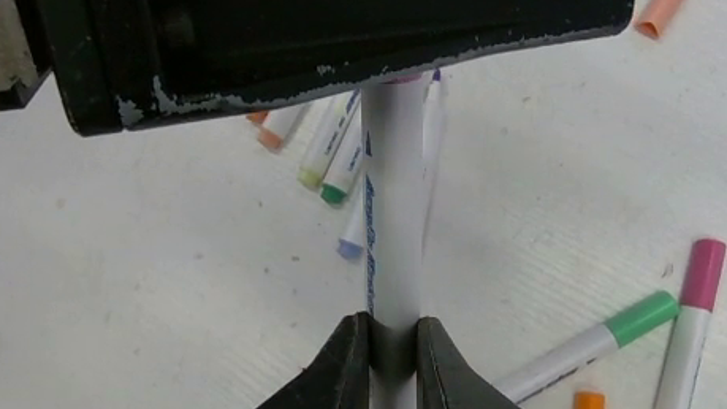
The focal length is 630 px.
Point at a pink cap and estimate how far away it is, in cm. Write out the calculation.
Position in the image: (704, 275)
Endpoints: (696, 306), (711, 240)
Size in pixels = sqrt((711 - 696)^2 + (306 - 240)^2) = 68 px
Physical size: about 2.9 cm
Distance = focal length * physical size / size in pixels = 630 * 2.9 / 68 = 26.9 cm
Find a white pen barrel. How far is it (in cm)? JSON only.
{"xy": [678, 378], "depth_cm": 26.4}
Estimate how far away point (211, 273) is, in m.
0.31
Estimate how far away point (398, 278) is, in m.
0.14
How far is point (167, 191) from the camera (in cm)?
31.8
